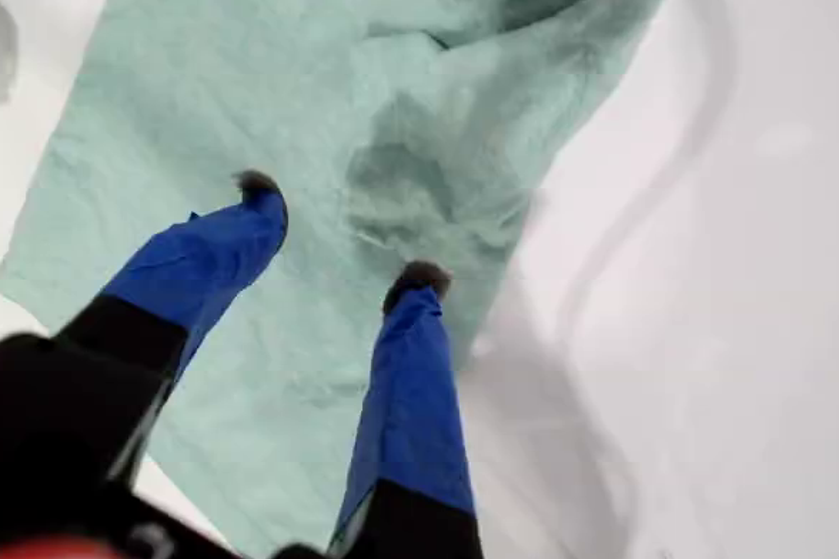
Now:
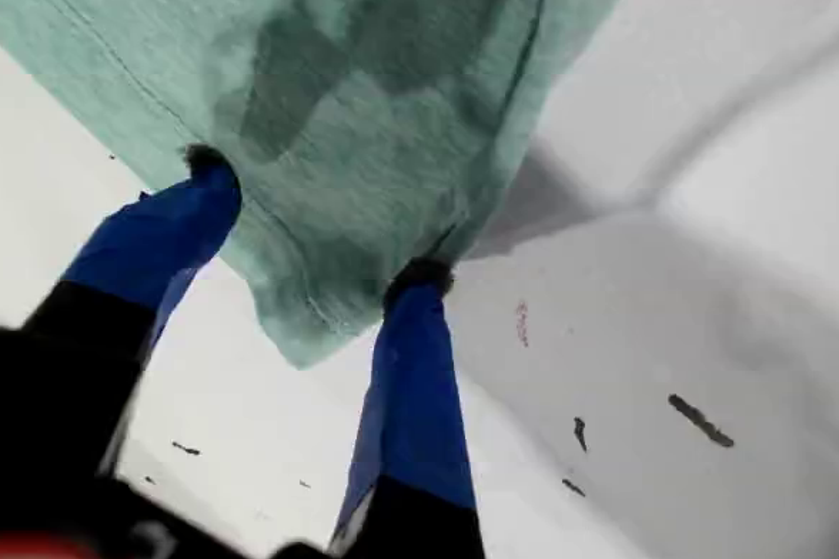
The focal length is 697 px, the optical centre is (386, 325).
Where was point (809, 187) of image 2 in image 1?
[474, 461]
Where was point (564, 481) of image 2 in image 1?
out of view
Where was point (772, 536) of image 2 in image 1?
out of view
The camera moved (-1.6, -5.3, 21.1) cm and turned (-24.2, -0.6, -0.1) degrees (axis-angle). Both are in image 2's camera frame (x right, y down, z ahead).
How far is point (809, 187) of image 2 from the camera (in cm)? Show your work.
Same point in image 1: (474, 461)
Lens distortion: small
With the camera's turn undone = (474, 461) rotated by (24.2, 0.6, 0.1) degrees = (482, 162)
Shift in x = 482 - 809 = -327 px
Pixels from centre = 482 - 386 = 96 px
Depth = (focal length * move right - pixels from centre * move ahead) / shift = (697 * (-1.6) - 96 * 21.1) / (-327) = (-1115.2 - 2025.6) / (-327) = -3140.8 / (-327) = 9.6 cm
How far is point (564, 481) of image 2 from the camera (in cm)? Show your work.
Same point in image 1: out of view, so can't triangulate
Estimated depth: about 14.9 cm
